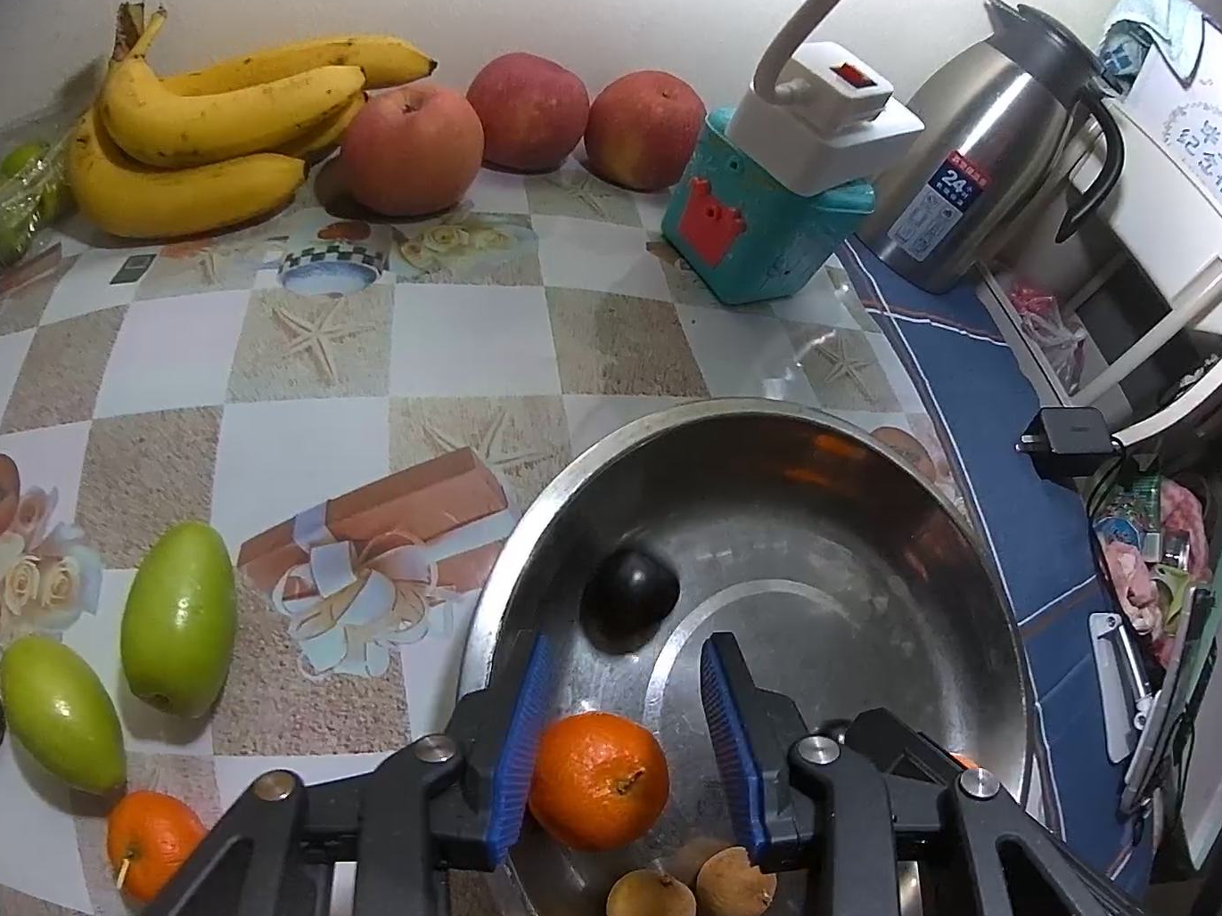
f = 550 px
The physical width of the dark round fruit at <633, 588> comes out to 2.6 centimetres.
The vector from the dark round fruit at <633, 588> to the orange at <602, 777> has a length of 5.8 centimetres.
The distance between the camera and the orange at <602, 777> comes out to 12.4 centimetres.
